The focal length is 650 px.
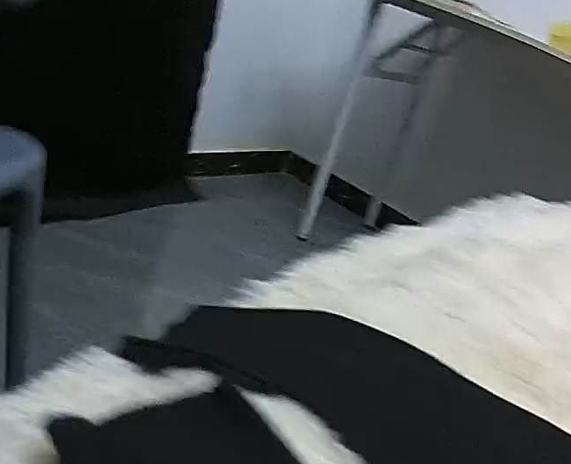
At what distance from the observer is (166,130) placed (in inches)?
67.24

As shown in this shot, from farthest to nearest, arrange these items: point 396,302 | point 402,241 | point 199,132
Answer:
point 199,132, point 402,241, point 396,302

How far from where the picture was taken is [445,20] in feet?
4.724

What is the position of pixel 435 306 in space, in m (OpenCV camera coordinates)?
(0.092, 0.043, 0.391)

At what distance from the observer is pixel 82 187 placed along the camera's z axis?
5.234 ft

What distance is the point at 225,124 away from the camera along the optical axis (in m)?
2.006

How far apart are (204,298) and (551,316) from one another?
3.330 feet

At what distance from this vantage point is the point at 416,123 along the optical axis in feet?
6.351

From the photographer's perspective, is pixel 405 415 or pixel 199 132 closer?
pixel 405 415

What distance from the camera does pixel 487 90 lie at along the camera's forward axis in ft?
5.833

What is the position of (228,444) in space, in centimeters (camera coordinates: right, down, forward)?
(-2.0, 7.5, 22.3)

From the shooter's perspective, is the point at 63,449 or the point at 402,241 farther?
the point at 402,241

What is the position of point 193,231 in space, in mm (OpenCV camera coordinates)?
(-236, -4, 1681)

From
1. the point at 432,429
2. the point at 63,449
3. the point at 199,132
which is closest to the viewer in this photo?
the point at 63,449

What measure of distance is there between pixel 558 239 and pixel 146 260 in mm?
1035

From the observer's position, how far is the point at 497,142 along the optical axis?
177.4 centimetres

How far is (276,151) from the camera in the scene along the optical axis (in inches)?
87.20

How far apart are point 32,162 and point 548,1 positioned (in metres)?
1.546

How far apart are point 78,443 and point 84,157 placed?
145.0 centimetres

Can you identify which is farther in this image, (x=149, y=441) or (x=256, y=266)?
(x=256, y=266)

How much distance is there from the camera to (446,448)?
26.1 centimetres

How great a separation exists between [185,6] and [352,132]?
750 mm

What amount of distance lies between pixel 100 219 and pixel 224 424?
4.652ft
